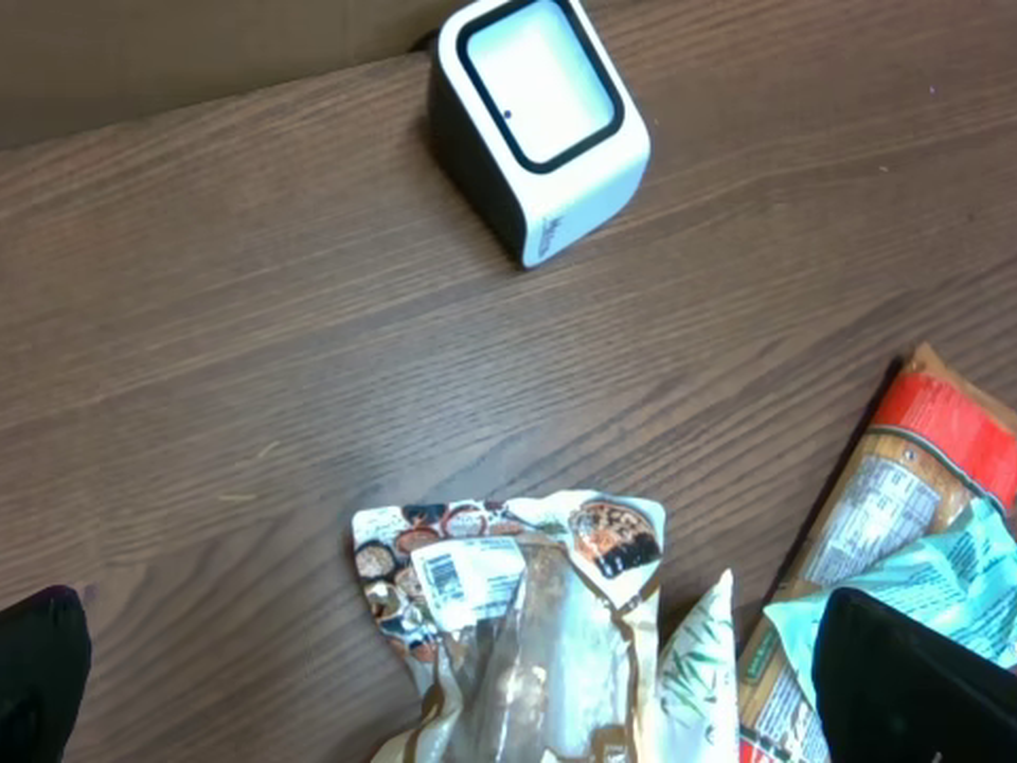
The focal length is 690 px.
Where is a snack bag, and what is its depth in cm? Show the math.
Pixel: (511, 586)
Edges: (380, 627), (655, 627)
Size in pixels = 655 − 380 = 275 px
True size ≈ 13.2 cm
Distance from the camera = focal length × true size / size in pixels = 690 × 13.2 / 275 = 33.1 cm
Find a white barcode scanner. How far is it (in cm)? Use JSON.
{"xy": [534, 119], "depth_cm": 35.1}
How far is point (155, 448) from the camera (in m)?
0.36
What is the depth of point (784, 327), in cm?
41.5
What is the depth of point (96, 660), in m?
0.33
